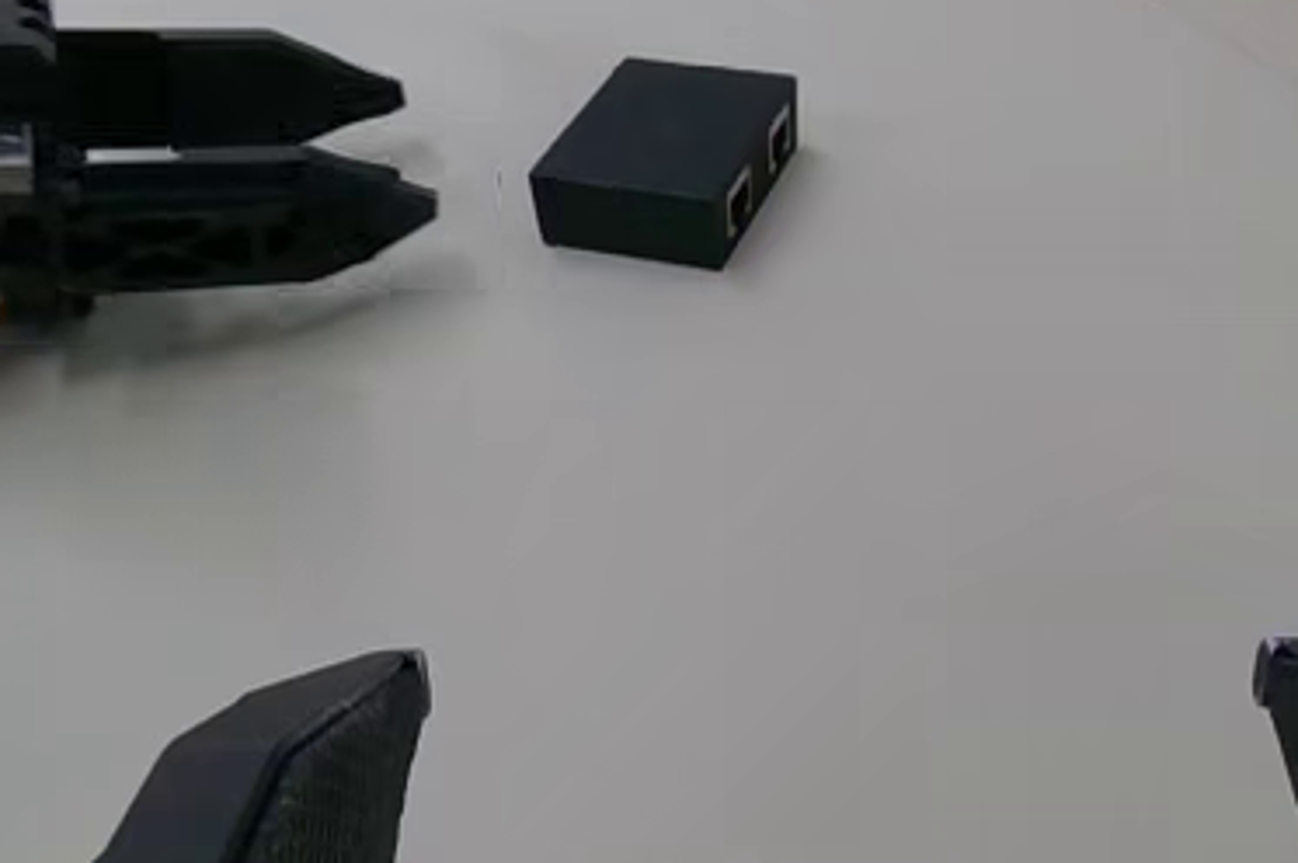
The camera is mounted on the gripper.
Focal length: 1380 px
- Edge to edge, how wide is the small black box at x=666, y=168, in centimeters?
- Around 5.0 cm
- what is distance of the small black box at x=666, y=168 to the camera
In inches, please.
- Around 11.7 in
